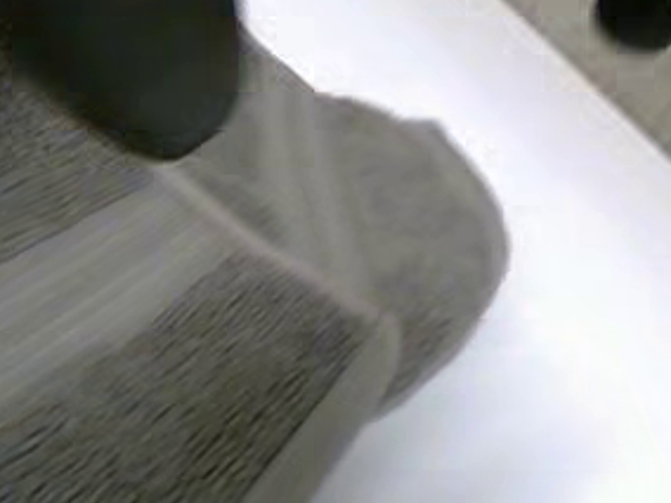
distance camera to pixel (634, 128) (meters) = 0.662
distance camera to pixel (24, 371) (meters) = 0.244
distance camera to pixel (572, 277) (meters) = 0.436
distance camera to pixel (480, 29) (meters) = 0.643
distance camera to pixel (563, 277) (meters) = 0.432
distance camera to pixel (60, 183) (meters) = 0.285
